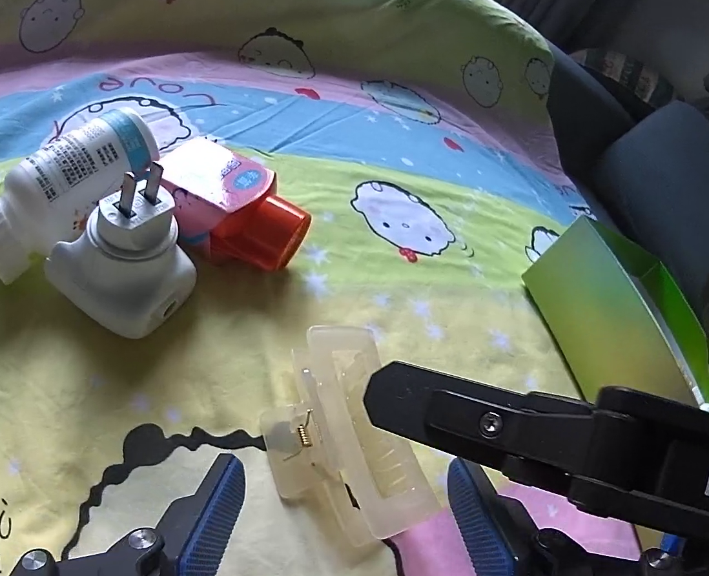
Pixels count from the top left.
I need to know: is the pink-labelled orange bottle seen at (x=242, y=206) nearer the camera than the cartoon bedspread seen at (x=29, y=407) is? Nope.
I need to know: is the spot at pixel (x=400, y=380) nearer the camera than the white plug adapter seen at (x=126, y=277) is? Yep.
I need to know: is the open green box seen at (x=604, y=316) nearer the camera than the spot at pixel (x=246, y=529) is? Nope.
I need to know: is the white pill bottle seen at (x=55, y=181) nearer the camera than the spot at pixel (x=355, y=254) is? Yep.
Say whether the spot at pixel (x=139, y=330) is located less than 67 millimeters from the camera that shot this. Nope.
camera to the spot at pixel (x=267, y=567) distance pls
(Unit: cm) 11.0
